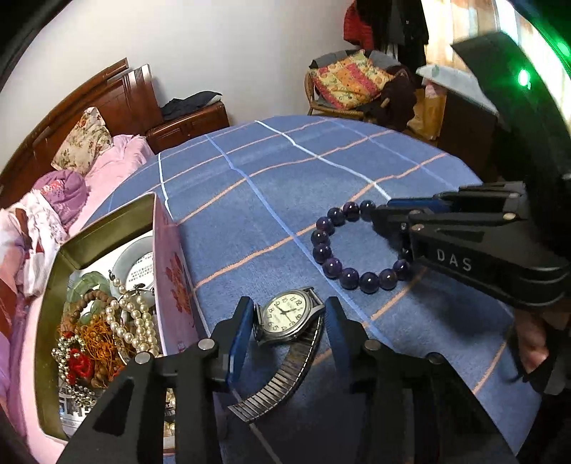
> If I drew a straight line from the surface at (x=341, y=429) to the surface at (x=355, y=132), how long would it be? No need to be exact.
0.34 m.
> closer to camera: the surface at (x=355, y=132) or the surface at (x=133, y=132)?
The surface at (x=355, y=132).
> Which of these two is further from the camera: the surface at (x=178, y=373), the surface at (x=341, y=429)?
The surface at (x=341, y=429).
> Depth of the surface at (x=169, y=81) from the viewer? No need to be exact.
1.10 m.
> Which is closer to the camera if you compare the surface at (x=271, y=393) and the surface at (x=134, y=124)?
The surface at (x=271, y=393).
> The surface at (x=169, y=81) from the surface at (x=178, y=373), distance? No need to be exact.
1.82 m.
